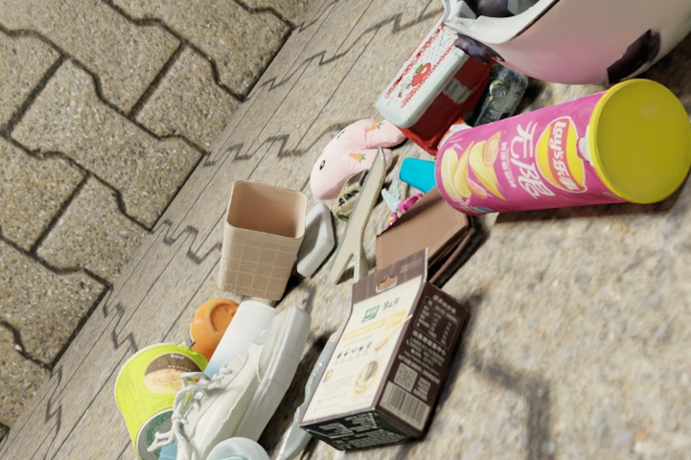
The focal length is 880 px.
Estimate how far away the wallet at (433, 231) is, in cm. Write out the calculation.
Edge pixels: (438, 191), (378, 269)
True size: about 8.3 cm
Size in the image = sqrt((438 - 378)^2 + (269 - 191)^2) = 98 px
Depth = focal length * true size / size in the image = 880 * 8.3 / 98 = 74.5 cm
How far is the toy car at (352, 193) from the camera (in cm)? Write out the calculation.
Edge pixels: (364, 172), (341, 220)
True size: about 6.1 cm
Size in the image = sqrt((364 - 341)^2 + (220 - 172)^2) = 53 px
Depth = focal length * true size / size in the image = 880 * 6.1 / 53 = 101.3 cm
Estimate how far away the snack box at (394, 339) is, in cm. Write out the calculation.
Edge pixels: (423, 250), (346, 451)
True size: about 15.6 cm
Size in the image = sqrt((423 - 346)^2 + (451 - 250)^2) = 215 px
Depth = focal length * true size / size in the image = 880 * 15.6 / 215 = 63.9 cm
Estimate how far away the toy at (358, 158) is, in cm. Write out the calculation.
Edge pixels: (310, 189), (404, 133)
True size: about 13.3 cm
Size in the image = sqrt((404 - 310)^2 + (189 - 133)^2) = 109 px
Depth = focal length * true size / size in the image = 880 * 13.3 / 109 = 107.4 cm
